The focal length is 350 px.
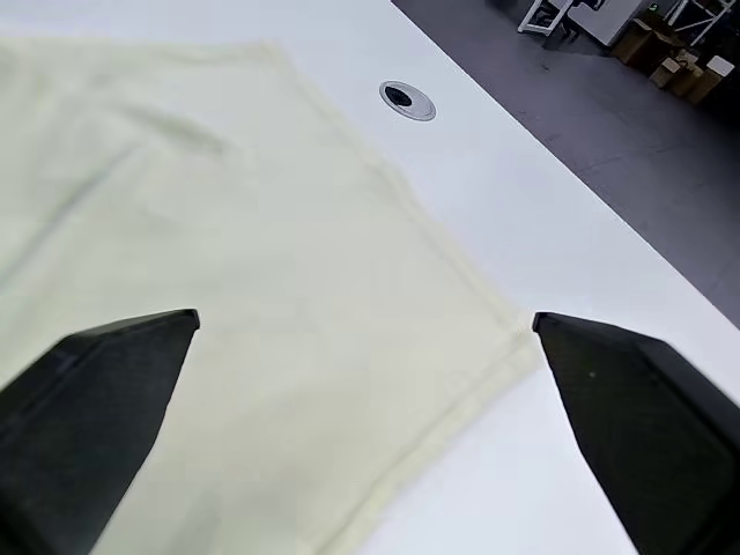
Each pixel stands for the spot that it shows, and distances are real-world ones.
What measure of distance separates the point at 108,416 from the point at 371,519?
117 millimetres

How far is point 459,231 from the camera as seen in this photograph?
0.277 meters

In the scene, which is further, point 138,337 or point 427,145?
point 427,145

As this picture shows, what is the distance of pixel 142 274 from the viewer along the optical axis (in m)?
0.170

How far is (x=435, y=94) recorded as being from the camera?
0.396 m

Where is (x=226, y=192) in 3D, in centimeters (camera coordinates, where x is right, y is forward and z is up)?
(-8.8, 21.6, 6.4)

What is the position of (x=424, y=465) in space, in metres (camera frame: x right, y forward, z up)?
(0.026, 0.165, -0.079)

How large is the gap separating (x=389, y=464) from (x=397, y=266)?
0.396 ft

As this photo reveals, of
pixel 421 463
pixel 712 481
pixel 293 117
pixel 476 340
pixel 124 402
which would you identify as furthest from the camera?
pixel 293 117

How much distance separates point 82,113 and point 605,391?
295 mm

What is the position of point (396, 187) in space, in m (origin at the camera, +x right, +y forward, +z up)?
(0.022, 0.281, 0.087)

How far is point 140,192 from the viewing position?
194mm

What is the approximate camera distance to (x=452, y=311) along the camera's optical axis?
22.6 cm

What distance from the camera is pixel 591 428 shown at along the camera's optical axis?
0.077 m

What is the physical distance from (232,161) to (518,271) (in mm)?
222

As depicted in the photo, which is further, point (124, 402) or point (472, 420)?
point (472, 420)

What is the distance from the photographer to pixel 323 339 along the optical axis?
184 millimetres

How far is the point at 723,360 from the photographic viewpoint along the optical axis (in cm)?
28.8

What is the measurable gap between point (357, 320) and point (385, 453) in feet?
0.231

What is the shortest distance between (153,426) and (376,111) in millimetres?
333

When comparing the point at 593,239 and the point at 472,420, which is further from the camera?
the point at 593,239

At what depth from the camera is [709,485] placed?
50mm

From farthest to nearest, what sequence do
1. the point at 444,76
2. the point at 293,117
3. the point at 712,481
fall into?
the point at 444,76 → the point at 293,117 → the point at 712,481
